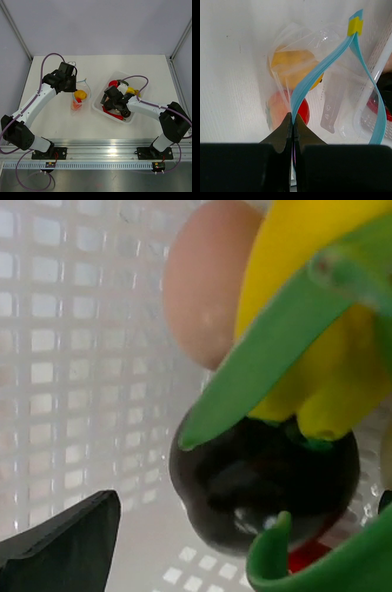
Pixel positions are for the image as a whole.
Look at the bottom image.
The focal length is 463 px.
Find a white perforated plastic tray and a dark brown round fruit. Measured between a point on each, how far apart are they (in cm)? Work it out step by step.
White perforated plastic tray: at (26, 368), depth: about 13.9 cm
Dark brown round fruit: at (259, 482), depth: about 14.2 cm
Offset across the image: about 7.9 cm
Depth offset = 14.2 - 13.9 = 0.3 cm
Total distance = sqrt(offset across the image^2 + depth offset^2) = sqrt(7.9^2 + 0.3^2) = 7.9 cm
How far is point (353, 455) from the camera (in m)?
0.152
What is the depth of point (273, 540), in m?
0.115
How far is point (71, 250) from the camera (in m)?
0.137
